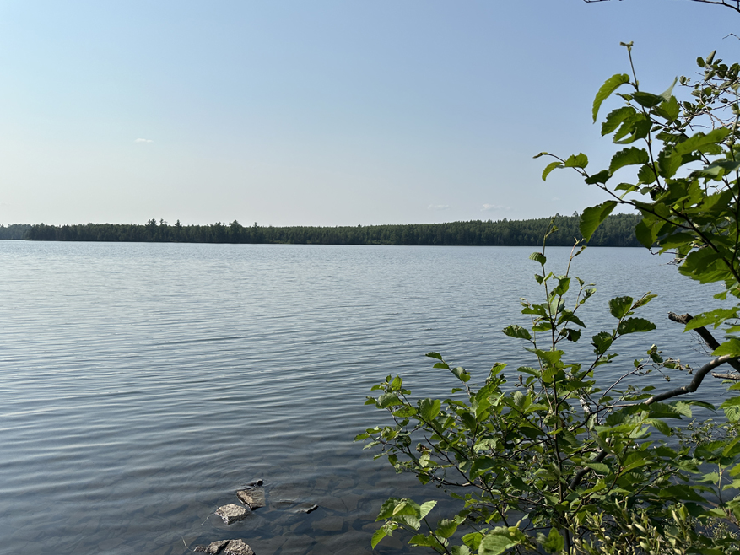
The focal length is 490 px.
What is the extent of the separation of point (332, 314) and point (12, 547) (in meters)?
16.2

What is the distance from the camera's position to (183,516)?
618 cm

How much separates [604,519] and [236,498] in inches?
182

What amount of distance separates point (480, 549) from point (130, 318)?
67.2 feet

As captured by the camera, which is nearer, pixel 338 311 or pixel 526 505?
pixel 526 505

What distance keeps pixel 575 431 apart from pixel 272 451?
6234 millimetres

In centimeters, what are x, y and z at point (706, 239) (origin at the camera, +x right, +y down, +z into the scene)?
(97, -11, 142)

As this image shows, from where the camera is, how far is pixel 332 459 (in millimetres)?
7858

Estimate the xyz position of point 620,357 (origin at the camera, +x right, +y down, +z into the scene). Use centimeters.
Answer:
(728, 232, 1438)

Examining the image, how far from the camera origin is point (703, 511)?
209cm

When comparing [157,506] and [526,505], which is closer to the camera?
[526,505]

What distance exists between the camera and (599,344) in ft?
8.05

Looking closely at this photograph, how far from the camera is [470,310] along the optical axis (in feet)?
73.8

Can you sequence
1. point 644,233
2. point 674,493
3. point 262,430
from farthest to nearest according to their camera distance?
point 262,430
point 674,493
point 644,233

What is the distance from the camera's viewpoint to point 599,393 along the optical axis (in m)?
10.3

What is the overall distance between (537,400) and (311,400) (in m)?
7.71

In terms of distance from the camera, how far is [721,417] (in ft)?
30.3

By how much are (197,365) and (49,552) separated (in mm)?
7589

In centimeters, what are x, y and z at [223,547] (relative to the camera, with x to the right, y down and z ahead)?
(-164, 303, 554)

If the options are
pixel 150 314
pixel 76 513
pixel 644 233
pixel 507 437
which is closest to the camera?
pixel 644 233

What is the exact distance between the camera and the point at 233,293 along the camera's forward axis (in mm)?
28528

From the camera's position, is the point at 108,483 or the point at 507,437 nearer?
the point at 507,437

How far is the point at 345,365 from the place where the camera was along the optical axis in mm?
13094
